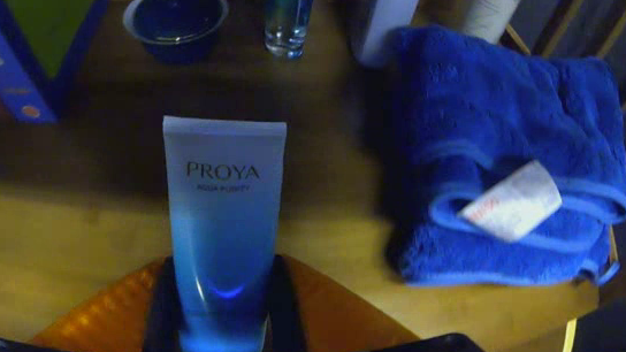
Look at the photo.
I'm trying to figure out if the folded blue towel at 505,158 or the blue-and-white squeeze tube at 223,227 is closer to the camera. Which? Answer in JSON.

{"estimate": "blue-and-white squeeze tube"}

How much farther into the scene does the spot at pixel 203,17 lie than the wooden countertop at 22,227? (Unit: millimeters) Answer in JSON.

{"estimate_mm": 42}

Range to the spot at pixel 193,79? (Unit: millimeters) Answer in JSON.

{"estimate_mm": 245}

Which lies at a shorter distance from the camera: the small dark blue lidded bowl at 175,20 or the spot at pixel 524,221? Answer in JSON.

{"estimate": "spot at pixel 524,221"}

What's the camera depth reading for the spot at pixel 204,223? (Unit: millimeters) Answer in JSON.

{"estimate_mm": 114}

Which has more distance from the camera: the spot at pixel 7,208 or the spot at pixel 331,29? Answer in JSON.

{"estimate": "spot at pixel 331,29"}

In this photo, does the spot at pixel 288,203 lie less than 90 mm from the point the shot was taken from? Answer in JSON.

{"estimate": false}

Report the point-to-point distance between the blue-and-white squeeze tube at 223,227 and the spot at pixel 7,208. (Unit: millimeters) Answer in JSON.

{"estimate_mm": 169}

